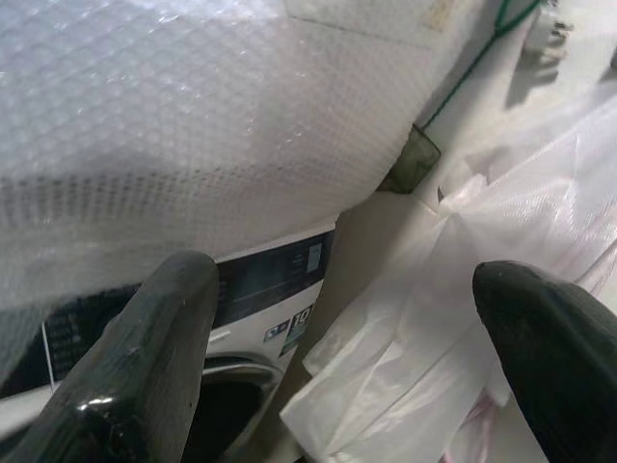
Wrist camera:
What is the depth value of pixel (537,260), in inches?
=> 14.8 inches
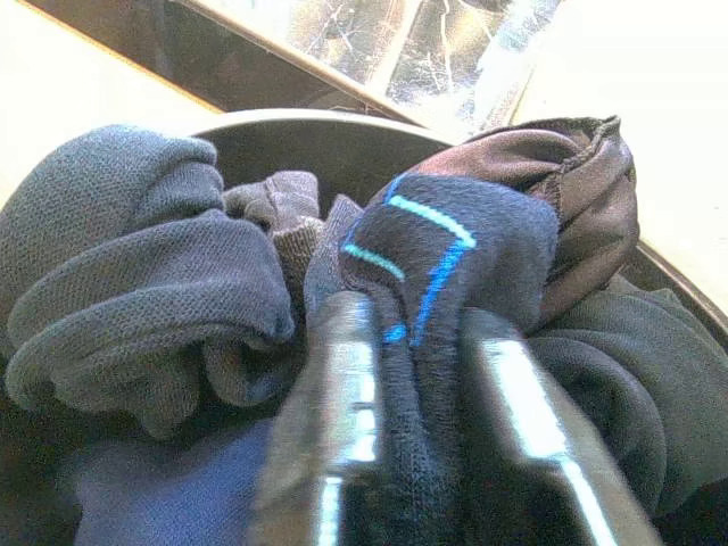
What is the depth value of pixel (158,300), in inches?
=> 3.6 inches
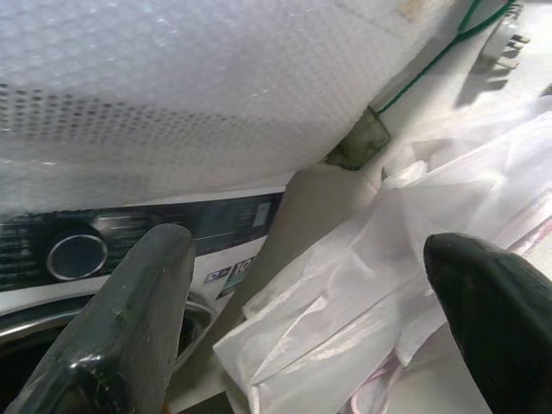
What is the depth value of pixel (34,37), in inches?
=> 6.8 inches
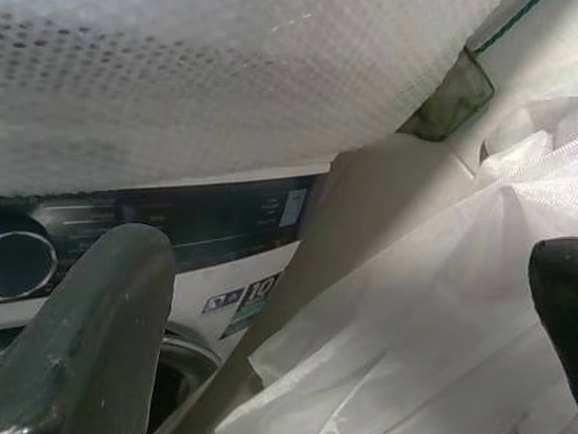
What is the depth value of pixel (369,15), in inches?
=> 12.0 inches
